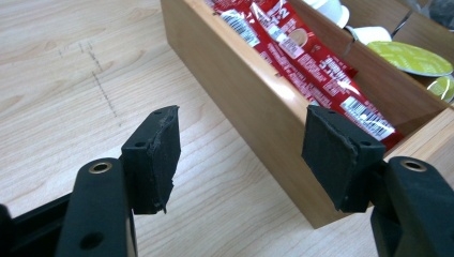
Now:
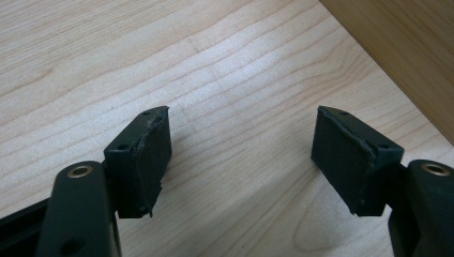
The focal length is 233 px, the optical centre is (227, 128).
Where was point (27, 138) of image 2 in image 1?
hidden
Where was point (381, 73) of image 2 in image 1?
[271, 177]
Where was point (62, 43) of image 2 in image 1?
[54, 161]
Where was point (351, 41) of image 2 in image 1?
[253, 154]
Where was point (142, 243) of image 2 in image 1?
out of view
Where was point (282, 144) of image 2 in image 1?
[200, 232]
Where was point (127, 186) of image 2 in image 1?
on the gripper
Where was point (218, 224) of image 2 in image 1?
out of view
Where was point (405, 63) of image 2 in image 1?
[279, 174]
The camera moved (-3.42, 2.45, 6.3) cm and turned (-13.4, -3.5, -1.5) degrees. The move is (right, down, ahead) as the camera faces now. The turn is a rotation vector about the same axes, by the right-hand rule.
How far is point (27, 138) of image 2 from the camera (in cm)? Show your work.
Same point in image 1: hidden, so can't triangulate
Estimated depth ~ 10.5 cm
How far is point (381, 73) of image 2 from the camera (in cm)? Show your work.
Same point in image 1: (271, 177)
Lens distortion: small
With the camera's turn undone = (271, 177) rotated by (13.4, 3.5, 1.5) degrees = (284, 123)
Parallax in x = 284 - 381 = -97 px
Pixels from centre = 284 - 227 = 57 px
Depth = (focal length * move right - pixels from centre * move ahead) / parallax = (233 * (-3.42) - 57 * 6.3) / (-97) = (-796.86 - 359.1) / (-97) = -1155.96 / (-97) = 11.9 cm
